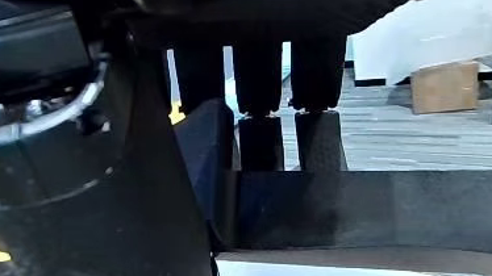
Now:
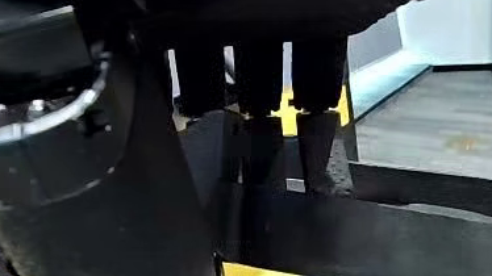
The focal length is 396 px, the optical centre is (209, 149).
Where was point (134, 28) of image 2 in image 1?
on the gripper
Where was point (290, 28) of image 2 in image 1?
on the gripper
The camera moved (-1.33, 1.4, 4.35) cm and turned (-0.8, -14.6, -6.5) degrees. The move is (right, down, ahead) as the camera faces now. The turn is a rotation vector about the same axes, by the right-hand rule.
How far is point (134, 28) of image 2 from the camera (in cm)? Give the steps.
In image 1: it moves with the camera, so can't triangulate
Depth by eye ≈ 6.7 cm
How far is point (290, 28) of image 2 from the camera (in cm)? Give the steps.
In image 1: it moves with the camera, so can't triangulate
Depth by eye ≈ 7.8 cm
